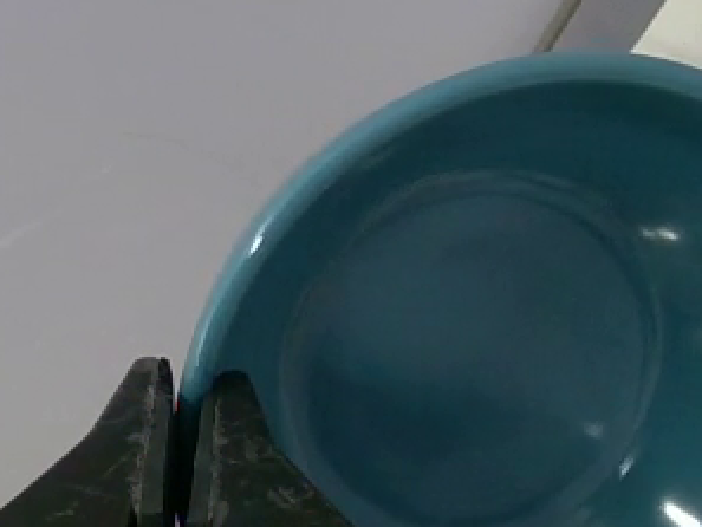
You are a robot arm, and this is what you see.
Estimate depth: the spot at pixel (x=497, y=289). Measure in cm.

17.7 centimetres

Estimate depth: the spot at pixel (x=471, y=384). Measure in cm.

17.9 centimetres

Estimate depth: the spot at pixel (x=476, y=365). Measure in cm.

17.8 centimetres

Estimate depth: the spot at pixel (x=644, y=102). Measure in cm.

14.1 centimetres

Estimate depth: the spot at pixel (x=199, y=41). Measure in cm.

34.7 centimetres

